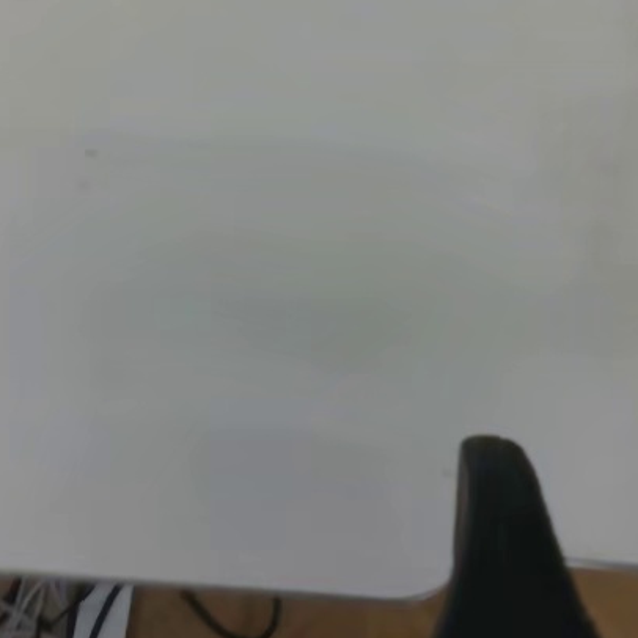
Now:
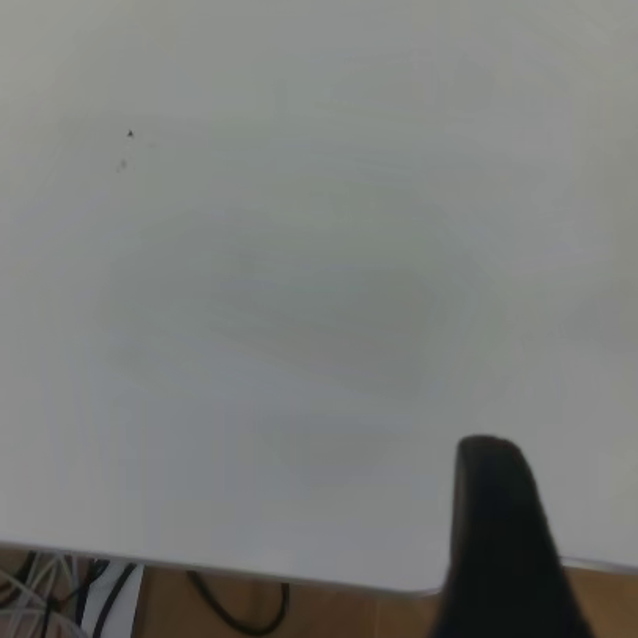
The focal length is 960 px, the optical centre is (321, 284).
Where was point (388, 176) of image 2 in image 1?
[363, 184]
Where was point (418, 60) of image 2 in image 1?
[388, 66]
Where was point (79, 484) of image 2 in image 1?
[64, 507]
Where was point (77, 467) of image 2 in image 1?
[62, 490]
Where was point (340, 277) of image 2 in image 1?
[319, 286]
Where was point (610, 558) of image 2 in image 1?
[600, 556]
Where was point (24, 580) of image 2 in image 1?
[12, 603]
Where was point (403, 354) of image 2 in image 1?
[385, 361]
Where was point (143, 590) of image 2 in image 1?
[134, 607]
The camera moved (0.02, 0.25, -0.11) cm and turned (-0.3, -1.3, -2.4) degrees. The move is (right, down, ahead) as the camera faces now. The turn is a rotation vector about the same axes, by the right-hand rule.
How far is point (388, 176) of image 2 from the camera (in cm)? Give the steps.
Match in image 1: (363, 184)
Lens distortion: small
Without the rotation = (363, 184) rotated by (0.3, 1.3, 2.4) degrees = (389, 181)
Disparity in y = 181 - 176 = 5 px, too small to triangulate
Estimated depth ~ 55.3 cm
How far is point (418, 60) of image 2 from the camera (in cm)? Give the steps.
Match in image 1: (388, 66)
Lens distortion: small
Without the rotation = (388, 66) rotated by (0.3, 1.3, 2.4) degrees = (419, 64)
Disparity in y = 64 - 60 = 4 px, too small to triangulate
Estimated depth ~ 58.7 cm
